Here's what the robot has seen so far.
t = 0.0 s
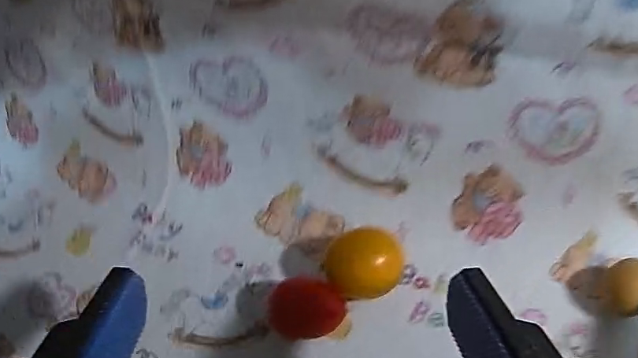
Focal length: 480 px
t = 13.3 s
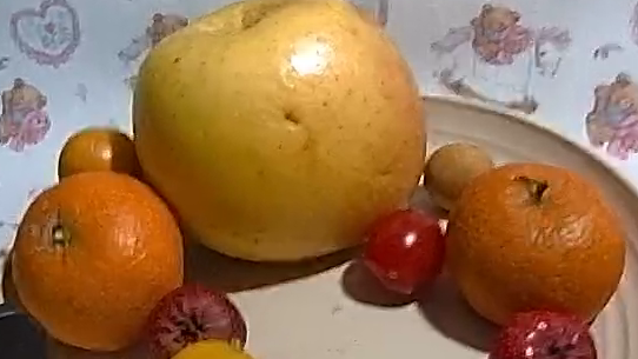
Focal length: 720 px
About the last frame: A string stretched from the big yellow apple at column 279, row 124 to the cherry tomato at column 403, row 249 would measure 4.9 centimetres.
